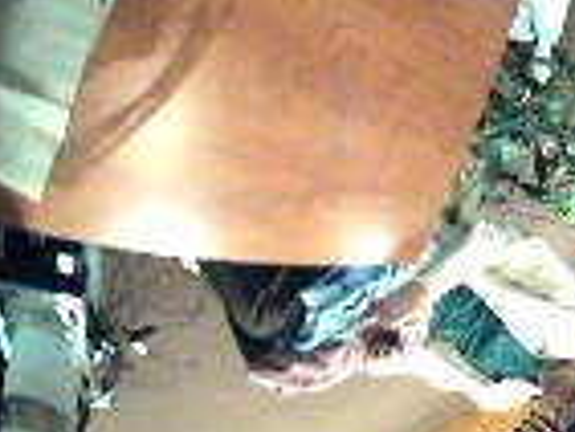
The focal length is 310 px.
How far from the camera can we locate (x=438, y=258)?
70.0 cm

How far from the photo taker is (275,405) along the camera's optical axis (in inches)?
73.19

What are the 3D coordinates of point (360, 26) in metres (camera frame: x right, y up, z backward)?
(0.067, 0.196, -0.274)

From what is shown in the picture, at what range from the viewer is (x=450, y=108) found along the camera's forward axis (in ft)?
1.19

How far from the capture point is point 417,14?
0.930 ft

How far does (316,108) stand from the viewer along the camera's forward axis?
0.30 m

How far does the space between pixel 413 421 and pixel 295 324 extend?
3.57 metres

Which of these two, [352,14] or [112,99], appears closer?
[112,99]

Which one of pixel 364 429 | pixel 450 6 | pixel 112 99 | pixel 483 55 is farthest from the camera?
pixel 364 429

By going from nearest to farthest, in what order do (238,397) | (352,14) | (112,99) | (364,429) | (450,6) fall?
(112,99)
(352,14)
(450,6)
(238,397)
(364,429)

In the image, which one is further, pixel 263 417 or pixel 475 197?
pixel 263 417

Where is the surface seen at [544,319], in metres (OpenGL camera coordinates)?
(0.606, -0.291, -0.573)

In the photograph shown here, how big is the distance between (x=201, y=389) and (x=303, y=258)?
1.53 meters

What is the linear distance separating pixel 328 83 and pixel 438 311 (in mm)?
738

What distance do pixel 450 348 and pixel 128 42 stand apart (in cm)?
100.0

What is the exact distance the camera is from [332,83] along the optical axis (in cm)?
29.6

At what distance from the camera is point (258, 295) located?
70.0 centimetres

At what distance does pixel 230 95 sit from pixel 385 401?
2.98 meters

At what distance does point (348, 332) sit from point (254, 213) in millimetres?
439

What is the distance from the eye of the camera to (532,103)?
1.899 feet

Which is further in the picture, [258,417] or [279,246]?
[258,417]

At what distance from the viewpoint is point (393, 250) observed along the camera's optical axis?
0.45 m

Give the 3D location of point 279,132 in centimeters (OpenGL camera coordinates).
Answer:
(-1.0, 8.2, -30.4)
